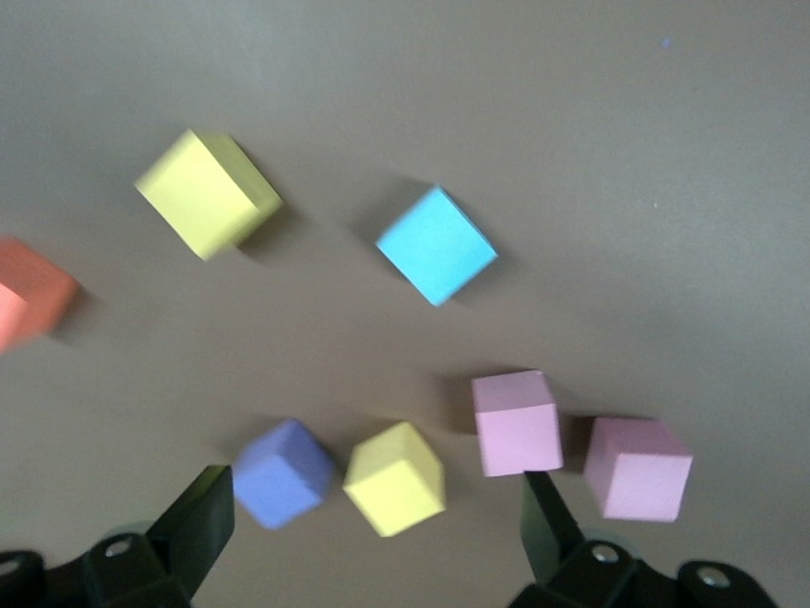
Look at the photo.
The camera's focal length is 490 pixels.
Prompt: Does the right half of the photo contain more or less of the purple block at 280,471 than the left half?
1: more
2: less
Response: 2: less

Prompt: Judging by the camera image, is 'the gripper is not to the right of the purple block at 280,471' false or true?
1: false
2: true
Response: 1: false

